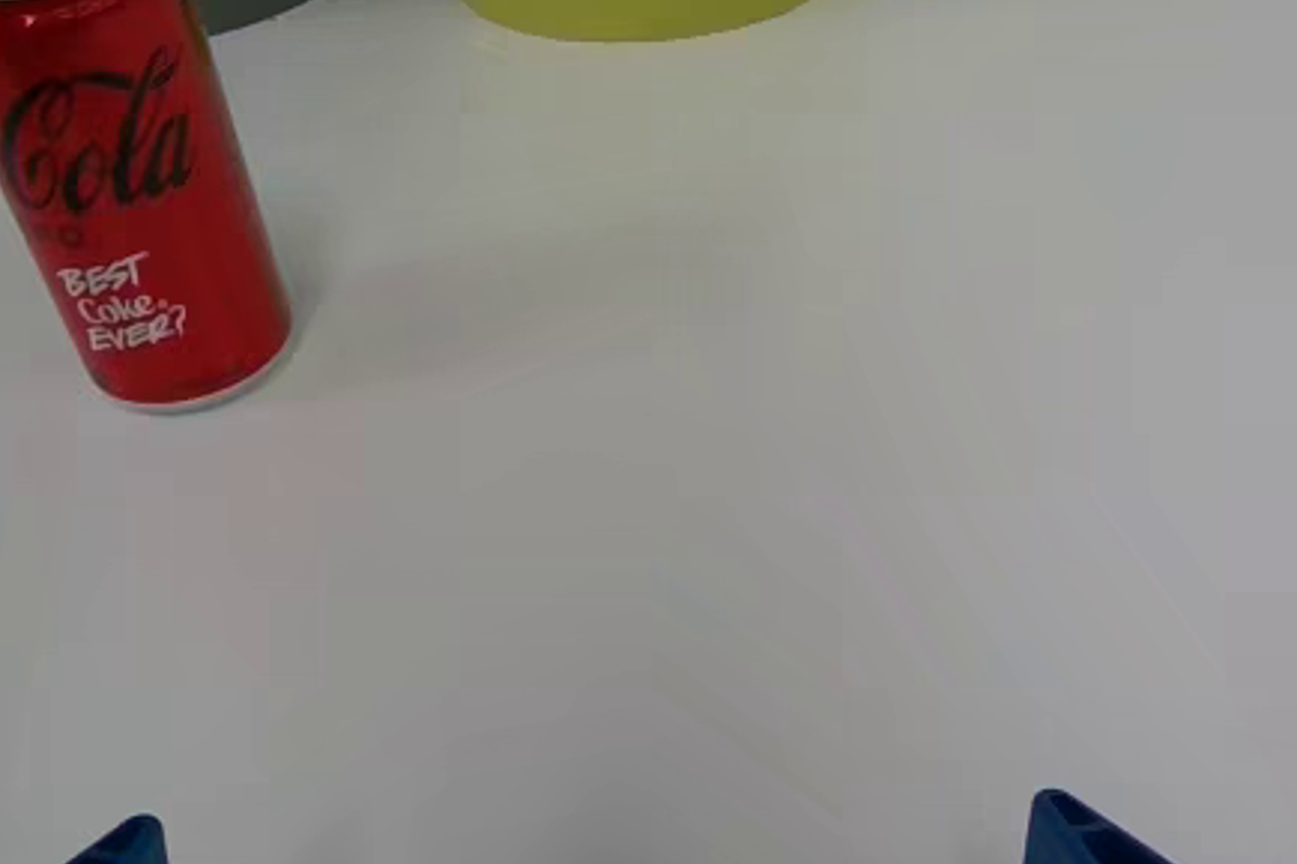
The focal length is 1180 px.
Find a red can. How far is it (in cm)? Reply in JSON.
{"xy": [88, 67], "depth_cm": 22.2}
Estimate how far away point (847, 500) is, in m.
0.246
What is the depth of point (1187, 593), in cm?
22.1
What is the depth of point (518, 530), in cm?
24.6
